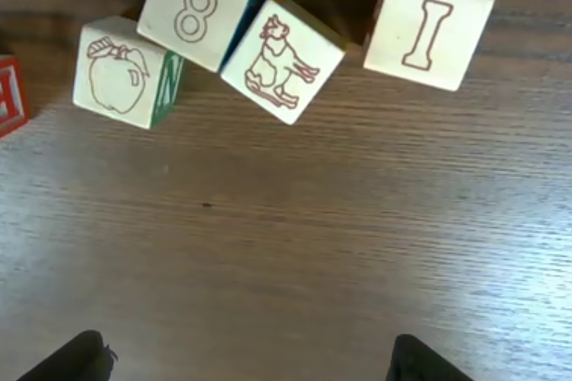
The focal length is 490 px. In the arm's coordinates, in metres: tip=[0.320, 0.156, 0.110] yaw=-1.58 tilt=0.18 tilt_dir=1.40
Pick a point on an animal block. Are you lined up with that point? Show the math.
Animal block: at (283, 59)
Spot straight below the gripper: (298, 152)
Error right in the picture: about -0.003 m
Error up in the picture: about 0.043 m
Picture right, in the arm's axes = (cos(yaw), sin(yaw)) = (cos(-1.58), sin(-1.58)) = (-0.009, -1.000)
Picture up, in the arm's axes = (-sin(yaw), cos(yaw)) = (1.000, -0.009)
Move = error right * picture right + error up * picture up = -0.003 * (-0.009, -1.000) + 0.043 * (1.000, -0.009) = (0.043, 0.003) m
Goal = tip + move = (0.320, 0.156) + (0.043, 0.003) = (0.363, 0.159) m
Length of the move = sqrt(0.043^2 + 0.003^2) = 0.043 m
Lined up (within 0.02 m)? 0.043 >= 0.02, so no
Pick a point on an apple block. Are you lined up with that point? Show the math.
Apple block: at (124, 71)
Spot straight below the gripper: (298, 152)
Error right in the picture: about -0.058 m
Error up in the picture: about 0.036 m
Picture right, in the arm's axes = (cos(yaw), sin(yaw)) = (cos(-1.58), sin(-1.58)) = (-0.009, -1.000)
Picture up, in the arm's axes = (-sin(yaw), cos(yaw)) = (1.000, -0.009)
Move = error right * picture right + error up * picture up = -0.058 * (-0.009, -1.000) + 0.036 * (1.000, -0.009) = (0.037, 0.058) m
Goal = tip + move = (0.320, 0.156) + (0.037, 0.058) = (0.357, 0.214) m
Length of the move = sqrt(0.037^2 + 0.058^2) = 0.069 m
Lined up (within 0.02 m)? 0.069 >= 0.02, so no
